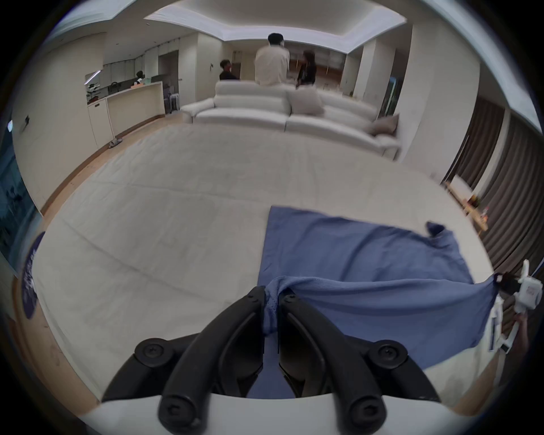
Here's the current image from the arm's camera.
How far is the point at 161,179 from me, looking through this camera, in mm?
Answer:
That's 382 mm.
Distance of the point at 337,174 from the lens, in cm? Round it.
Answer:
Its depth is about 49 cm.
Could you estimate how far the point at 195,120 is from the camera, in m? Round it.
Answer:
Roughly 1.59 m from the viewpoint.
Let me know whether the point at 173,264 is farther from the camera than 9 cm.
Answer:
Yes.
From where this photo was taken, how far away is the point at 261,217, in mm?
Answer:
It's about 320 mm away.
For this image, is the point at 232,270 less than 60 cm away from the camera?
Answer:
Yes.
